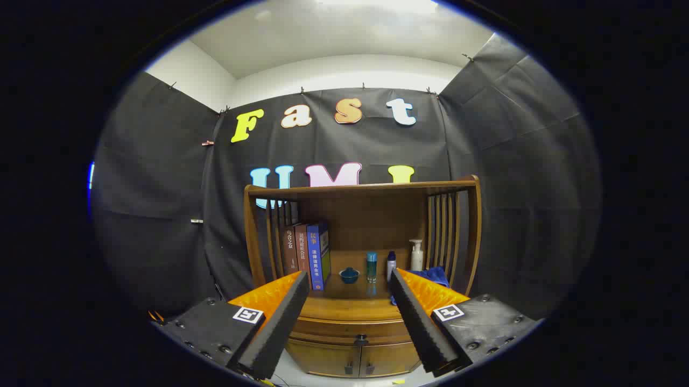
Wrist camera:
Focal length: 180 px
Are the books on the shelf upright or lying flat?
The books are standing upright.
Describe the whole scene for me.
A wooden shelf unit holds books on the left, a small dark bowl, a few bottles and a blue cloth. Behind it, black sheets hang on the walls with large colorful letters on them. Two gripper fingers with orange parts and square markers reach in from the bottom.
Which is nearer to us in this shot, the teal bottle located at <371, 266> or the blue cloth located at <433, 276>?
the blue cloth
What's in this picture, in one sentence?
A fisheye view from a gripper facing a wooden shelf with books and bottles, with colorful letters on a black backdrop behind it.
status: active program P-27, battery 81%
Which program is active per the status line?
P-27
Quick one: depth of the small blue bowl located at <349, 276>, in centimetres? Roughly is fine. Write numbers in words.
fifty-seven centimetres
